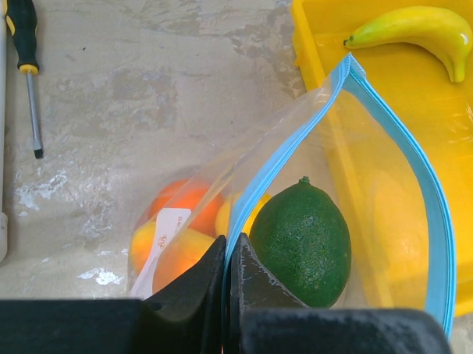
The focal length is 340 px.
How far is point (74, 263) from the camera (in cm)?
33.0
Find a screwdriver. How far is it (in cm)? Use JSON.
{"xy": [21, 16], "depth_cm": 36.3}
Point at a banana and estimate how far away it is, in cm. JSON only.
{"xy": [424, 26], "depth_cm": 39.4}
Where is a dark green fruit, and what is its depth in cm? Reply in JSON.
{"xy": [300, 234], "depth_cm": 19.7}
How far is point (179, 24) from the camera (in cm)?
41.9
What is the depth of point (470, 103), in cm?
43.9
